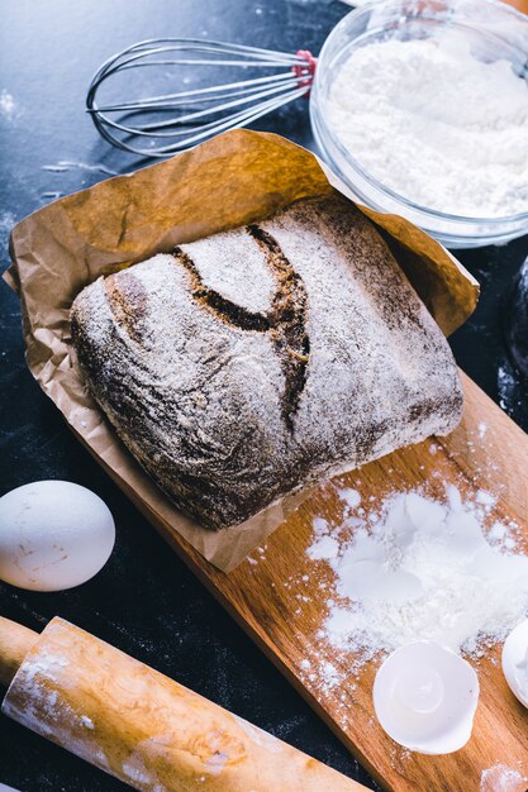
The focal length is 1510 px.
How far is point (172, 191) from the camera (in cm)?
75.8
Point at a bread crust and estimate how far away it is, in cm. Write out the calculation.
Position in the image: (265, 359)
Endpoints: (86, 378), (443, 340)
Span in the image = √((443 − 86)² + (378 − 340)²) = 359 px
True span ≈ 17.2 cm
Distance = focal length × true span ÷ span in the image = 1510 × 17.2 ÷ 359 = 72.3 cm
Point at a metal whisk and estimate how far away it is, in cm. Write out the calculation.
Position in the image: (193, 101)
Endpoints: (89, 111), (314, 68)
Span in the image = √((314 − 89)² + (111 − 68)²) = 229 px
True span ≈ 12.9 cm
Distance = focal length × true span ÷ span in the image = 1510 × 12.9 ÷ 229 = 85.1 cm
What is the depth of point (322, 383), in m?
0.72
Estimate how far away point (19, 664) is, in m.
0.69
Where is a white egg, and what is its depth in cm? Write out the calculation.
Position in the image: (426, 697)
Endpoints: (405, 645), (448, 753)
Span in the image = √((448 − 405)² + (753 − 645)²) = 116 px
True span ≈ 5.4 cm
Distance = focal length × true span ÷ span in the image = 1510 × 5.4 ÷ 116 = 70.3 cm
